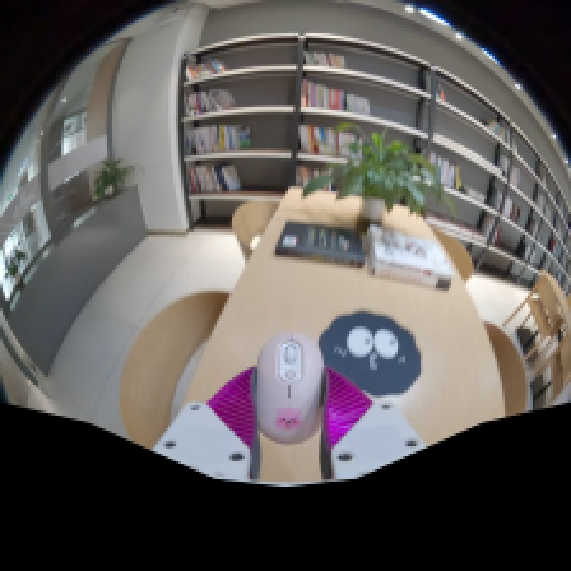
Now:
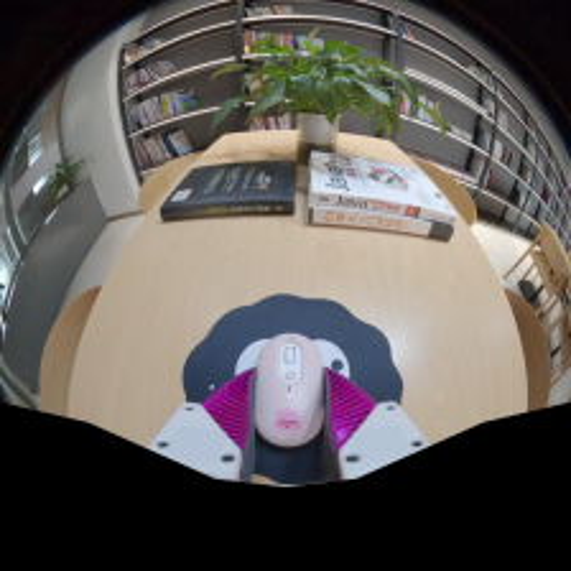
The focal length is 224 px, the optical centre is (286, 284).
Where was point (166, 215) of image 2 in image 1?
[280, 254]
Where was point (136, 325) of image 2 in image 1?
[278, 317]
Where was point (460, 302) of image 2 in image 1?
[450, 323]
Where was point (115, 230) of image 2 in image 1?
[155, 245]
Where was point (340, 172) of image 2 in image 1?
[389, 244]
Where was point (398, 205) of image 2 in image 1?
[420, 269]
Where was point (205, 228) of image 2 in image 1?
[310, 267]
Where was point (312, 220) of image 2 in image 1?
[374, 273]
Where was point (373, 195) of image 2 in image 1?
[407, 261]
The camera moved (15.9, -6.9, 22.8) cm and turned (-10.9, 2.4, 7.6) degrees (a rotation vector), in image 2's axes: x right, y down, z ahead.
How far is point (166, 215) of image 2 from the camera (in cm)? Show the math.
Same point in image 1: (280, 254)
Lens distortion: too large to triangulate
Depth by eye ≈ 35.2 cm
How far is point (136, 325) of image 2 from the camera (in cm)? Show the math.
Same point in image 1: (278, 317)
Lens distortion: too large to triangulate
Depth by eye ≈ 23.4 cm
